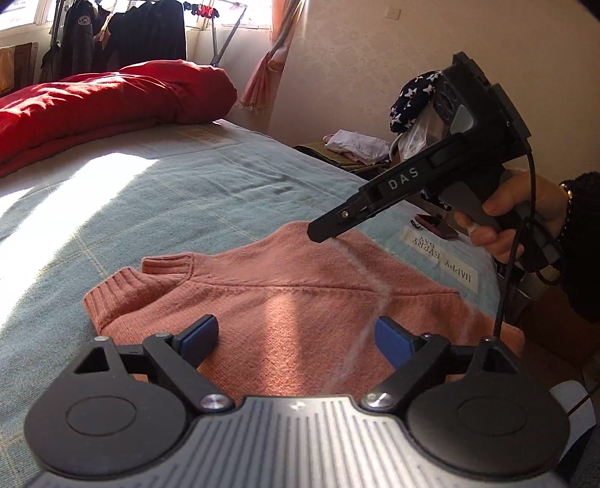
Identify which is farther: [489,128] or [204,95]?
[204,95]

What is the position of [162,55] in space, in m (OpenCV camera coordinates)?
(-0.768, -1.137, 1.167)

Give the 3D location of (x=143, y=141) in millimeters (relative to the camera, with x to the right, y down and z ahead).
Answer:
(-341, -250, 522)

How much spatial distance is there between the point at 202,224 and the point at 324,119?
1555 millimetres

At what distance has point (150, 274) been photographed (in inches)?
7.69

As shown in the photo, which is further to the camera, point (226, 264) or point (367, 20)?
point (367, 20)

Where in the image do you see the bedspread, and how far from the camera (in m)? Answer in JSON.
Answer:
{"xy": [124, 188], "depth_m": 0.348}

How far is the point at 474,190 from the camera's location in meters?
0.170

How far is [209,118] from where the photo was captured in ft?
2.427

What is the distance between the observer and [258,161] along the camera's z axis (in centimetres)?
56.3

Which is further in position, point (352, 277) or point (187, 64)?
point (187, 64)

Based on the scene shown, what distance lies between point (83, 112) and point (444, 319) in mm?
726

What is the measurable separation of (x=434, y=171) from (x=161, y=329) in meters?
0.193

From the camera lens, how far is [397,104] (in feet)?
3.184

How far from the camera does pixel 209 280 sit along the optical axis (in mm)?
202

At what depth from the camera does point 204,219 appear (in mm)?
330

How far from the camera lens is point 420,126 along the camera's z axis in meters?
0.915

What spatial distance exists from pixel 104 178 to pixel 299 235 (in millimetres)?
334
